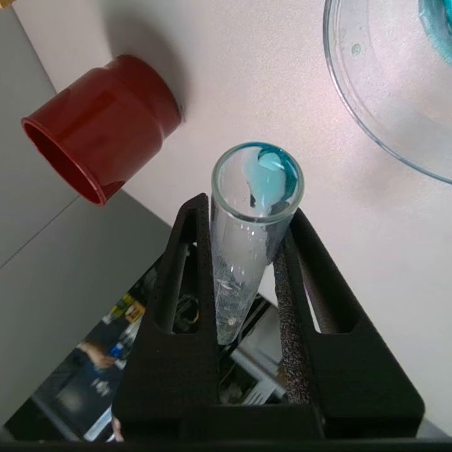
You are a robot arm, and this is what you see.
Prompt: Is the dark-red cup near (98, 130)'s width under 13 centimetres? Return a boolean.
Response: true

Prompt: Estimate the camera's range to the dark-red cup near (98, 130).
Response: approx. 26.9 centimetres

